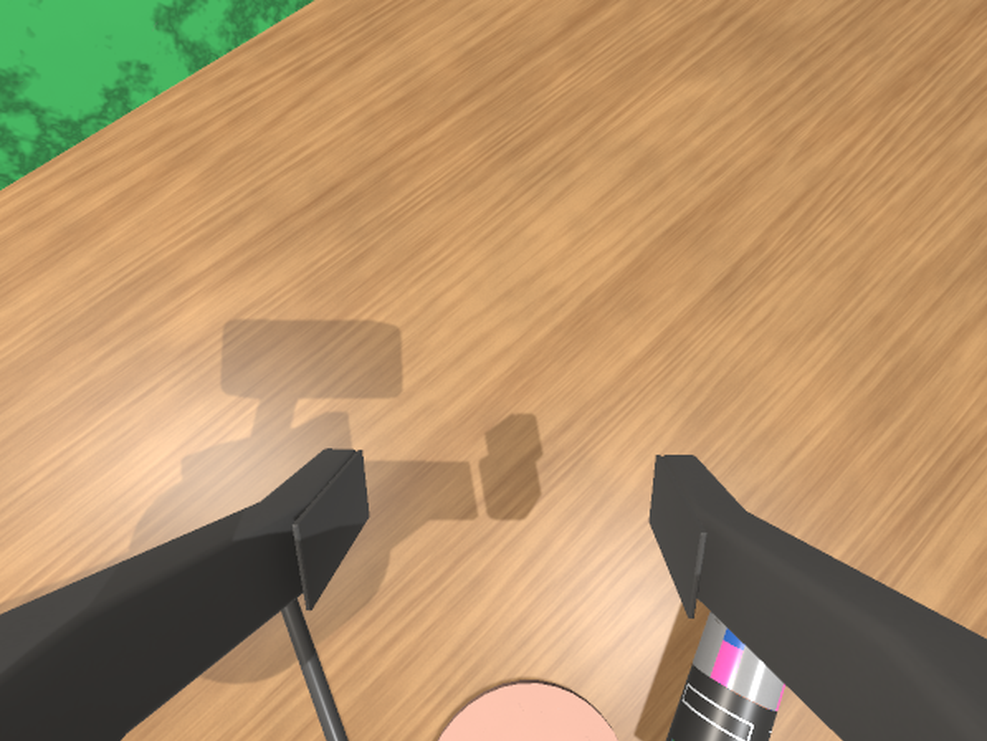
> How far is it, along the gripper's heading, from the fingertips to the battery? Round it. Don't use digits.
two centimetres
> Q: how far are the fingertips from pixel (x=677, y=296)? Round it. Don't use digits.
sixteen centimetres
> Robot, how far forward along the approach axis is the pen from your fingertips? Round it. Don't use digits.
three centimetres
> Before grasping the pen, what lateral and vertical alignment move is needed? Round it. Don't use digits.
left: eight centimetres / down: eleven centimetres
